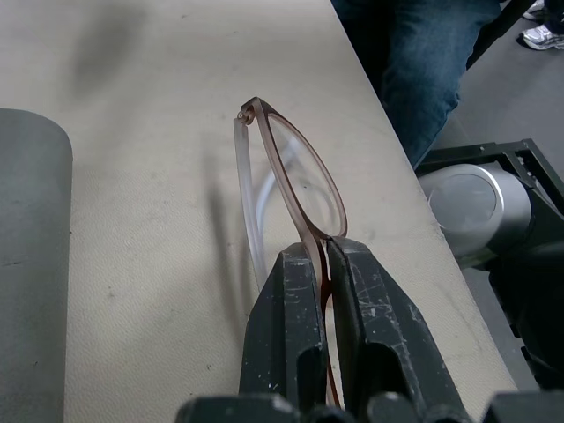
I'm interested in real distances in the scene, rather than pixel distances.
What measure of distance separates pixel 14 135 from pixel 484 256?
12.83 inches

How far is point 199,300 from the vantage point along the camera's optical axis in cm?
12.3

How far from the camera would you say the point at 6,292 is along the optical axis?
0.09 m

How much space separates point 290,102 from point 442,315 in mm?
118

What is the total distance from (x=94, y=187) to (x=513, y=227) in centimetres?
29.8

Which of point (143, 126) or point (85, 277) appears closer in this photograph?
point (85, 277)

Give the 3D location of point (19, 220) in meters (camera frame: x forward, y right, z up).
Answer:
(0.098, -0.075, -0.002)

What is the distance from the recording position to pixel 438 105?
26.16 inches

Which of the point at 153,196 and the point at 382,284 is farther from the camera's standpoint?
the point at 153,196

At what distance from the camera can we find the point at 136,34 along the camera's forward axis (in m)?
0.18

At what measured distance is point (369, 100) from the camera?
0.603 ft

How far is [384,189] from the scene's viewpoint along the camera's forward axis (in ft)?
0.52

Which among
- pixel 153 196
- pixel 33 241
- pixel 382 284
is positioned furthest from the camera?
pixel 153 196

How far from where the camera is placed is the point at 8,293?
0.09 metres

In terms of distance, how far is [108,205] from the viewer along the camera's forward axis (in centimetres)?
13.3

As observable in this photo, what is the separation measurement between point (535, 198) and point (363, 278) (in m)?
0.28

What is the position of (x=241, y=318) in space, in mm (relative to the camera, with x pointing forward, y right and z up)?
(123, -15, -38)

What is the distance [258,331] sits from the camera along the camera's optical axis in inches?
2.56

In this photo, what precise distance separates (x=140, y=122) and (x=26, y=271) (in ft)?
0.27

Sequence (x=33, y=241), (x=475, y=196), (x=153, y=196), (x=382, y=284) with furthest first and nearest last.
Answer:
(x=475, y=196) → (x=153, y=196) → (x=33, y=241) → (x=382, y=284)

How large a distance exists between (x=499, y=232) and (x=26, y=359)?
31.2cm

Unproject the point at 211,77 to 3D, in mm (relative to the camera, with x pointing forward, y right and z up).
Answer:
(172, -36, 67)
